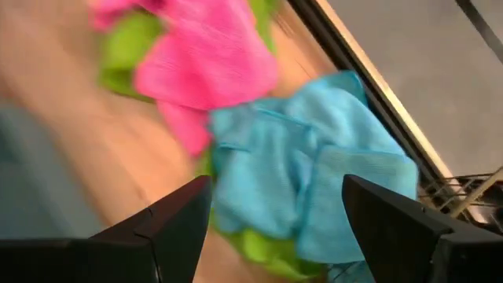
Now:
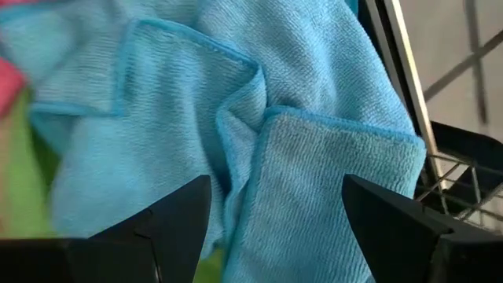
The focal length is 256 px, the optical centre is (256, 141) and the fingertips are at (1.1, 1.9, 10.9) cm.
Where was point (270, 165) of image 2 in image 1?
[320, 175]
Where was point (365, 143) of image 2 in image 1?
[372, 159]
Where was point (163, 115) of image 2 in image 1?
[267, 152]
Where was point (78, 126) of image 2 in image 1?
[232, 155]
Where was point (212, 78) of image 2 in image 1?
[289, 133]
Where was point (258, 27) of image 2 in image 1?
[311, 111]
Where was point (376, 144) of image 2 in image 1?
[378, 159]
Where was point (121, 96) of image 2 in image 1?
[250, 142]
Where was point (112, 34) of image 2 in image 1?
[248, 118]
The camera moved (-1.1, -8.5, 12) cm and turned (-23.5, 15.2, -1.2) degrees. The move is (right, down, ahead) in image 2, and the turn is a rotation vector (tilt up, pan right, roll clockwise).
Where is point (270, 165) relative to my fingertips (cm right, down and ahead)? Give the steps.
In image 1: (320, 175)
Lens distortion: small
Corrected for the turn = (320, 175) rotated by (23.5, -15.2, 1.2) degrees = (251, 68)
Shift in y = 68 − 165 = -97 px
Pixels from centre = 68 − 141 = -73 px
Depth = (focal length × move down − pixels from centre × move ahead) / shift = (256 × (-8.5) − (-73) × 12) / (-97) = (-2176 − (-876)) / (-97) = -1300 / (-97) = 13.4 cm
Right of the camera = (x − centre x) × depth / focal length = (270 − 256) × 13.4 / 256 = 0.7 cm
Down from the camera = (y − centre y) × depth / focal length = (165 − 141) × 13.4 / 256 = 1.3 cm
From the fingertips = (right, down, depth) − fingertips = (0.7, 1.3, 13.4) − (1.1, 1.9, 10.9) = (-0.4, -0.6, 2.5) cm
Is that point where the fingertips would close? no
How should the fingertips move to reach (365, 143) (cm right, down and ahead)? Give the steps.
In image 1: (372, 159)
Lens distortion: small
Corrected for the turn = (372, 159) rotated by (23.5, -15.2, 1.2) degrees = (301, 55)
Shift in y = 55 − 143 = -88 px
Pixels from centre = 55 − 141 = -86 px
Depth = (focal length × move down − pixels from centre × move ahead) / shift = (256 × (-8.5) − (-86) × 12) / (-88) = (-2176 − (-1032)) / (-88) = -1144 / (-88) = 13.0 cm
Right of the camera = (x − centre x) × depth / focal length = (365 − 256) × 13.0 / 256 = 5.5 cm
Down from the camera = (y − centre y) × depth / focal length = (143 − 141) × 13.0 / 256 = 0.1 cm
From the fingertips = (right, down, depth) − fingertips = (5.5, 0.1, 13.0) − (1.1, 1.9, 10.9) = (4.4, -1.8, 2.1) cm
Is that point where the fingertips would close? no
